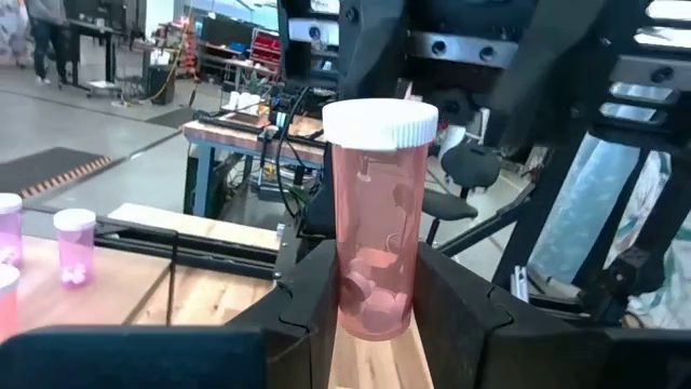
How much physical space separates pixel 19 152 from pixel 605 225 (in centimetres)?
454.9

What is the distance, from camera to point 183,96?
5.191 meters

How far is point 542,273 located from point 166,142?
13.401 feet

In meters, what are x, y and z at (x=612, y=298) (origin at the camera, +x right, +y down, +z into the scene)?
(0.520, 0.199, 0.678)

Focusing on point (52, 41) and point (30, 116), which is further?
point (52, 41)

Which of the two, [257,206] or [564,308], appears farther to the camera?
[257,206]

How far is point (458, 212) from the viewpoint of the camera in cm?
214.8

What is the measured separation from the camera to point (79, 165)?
112.96 inches

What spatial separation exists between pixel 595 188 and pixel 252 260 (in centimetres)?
279.4

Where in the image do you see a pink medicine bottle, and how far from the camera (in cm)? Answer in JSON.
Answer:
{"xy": [377, 216], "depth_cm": 8.3}

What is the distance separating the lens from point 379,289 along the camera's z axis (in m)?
0.089

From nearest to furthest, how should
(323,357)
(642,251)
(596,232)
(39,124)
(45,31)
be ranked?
1. (323,357)
2. (642,251)
3. (596,232)
4. (39,124)
5. (45,31)

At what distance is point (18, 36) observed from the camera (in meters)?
4.389

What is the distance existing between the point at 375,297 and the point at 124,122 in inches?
201.53

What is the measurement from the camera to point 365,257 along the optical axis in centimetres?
8.7

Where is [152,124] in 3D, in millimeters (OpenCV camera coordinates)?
(-2532, -943, 4510)

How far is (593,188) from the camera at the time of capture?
258.8 centimetres

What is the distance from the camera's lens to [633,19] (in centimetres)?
14.2
